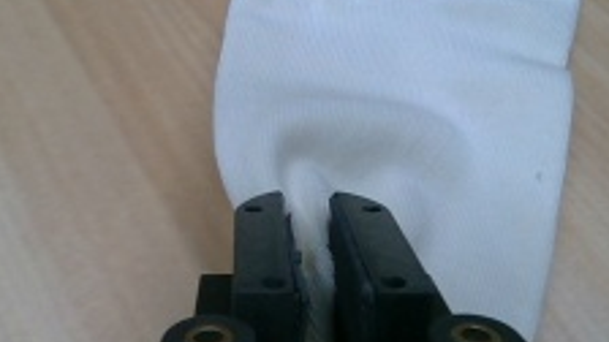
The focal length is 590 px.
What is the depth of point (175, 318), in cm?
12.4
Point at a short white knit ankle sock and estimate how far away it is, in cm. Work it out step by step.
Location: (395, 85)
Opposite edges: (218, 150), (566, 150)
Apparent span = 566 − 218 = 348 px
Actual span ≈ 7.3 cm
Distance = focal length × actual span ÷ apparent span = 590 × 7.3 ÷ 348 = 12.4 cm
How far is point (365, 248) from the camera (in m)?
0.081
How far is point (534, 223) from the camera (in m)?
0.108
